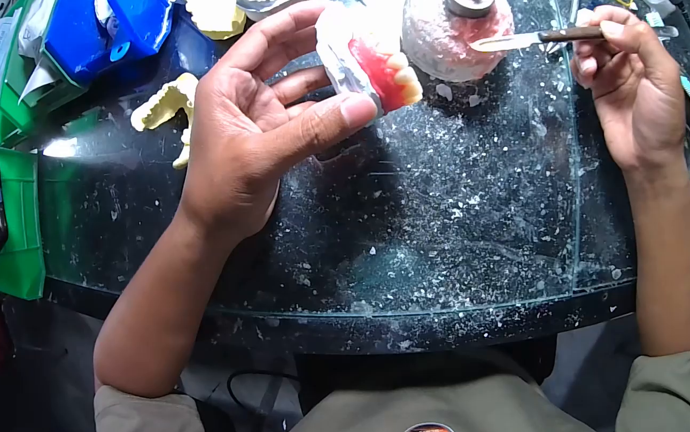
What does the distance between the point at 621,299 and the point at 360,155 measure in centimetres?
26.2

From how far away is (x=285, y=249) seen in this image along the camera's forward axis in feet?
0.77

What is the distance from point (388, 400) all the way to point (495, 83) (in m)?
0.29

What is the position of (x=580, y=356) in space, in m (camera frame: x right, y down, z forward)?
(0.916, 0.598, 0.987)

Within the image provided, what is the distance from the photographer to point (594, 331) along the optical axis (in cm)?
95.2

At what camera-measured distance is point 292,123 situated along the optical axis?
13.5cm

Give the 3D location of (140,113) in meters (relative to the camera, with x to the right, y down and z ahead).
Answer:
(-0.168, -0.076, 0.217)

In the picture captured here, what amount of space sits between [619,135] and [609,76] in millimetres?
49

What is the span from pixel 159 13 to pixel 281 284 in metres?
0.25

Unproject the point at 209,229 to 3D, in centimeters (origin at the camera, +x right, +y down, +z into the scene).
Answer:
(-7.0, 0.7, 15.9)

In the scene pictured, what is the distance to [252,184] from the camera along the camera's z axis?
141 mm

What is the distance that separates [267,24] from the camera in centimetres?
15.1

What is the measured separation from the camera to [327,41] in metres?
0.13

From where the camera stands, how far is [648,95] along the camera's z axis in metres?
0.12

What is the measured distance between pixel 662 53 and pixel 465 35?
0.402 ft

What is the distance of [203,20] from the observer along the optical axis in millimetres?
205

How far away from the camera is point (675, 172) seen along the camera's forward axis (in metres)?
0.13

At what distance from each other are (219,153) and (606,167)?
276 mm
